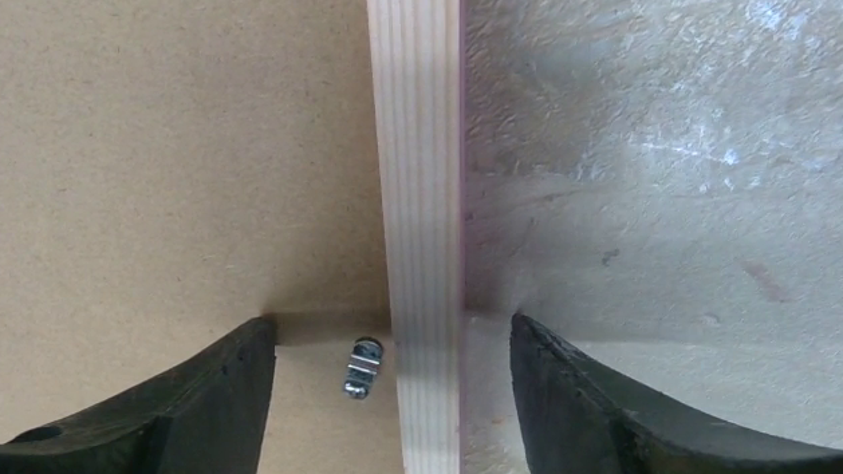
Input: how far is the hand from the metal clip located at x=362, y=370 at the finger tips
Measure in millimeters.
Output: 18 millimeters
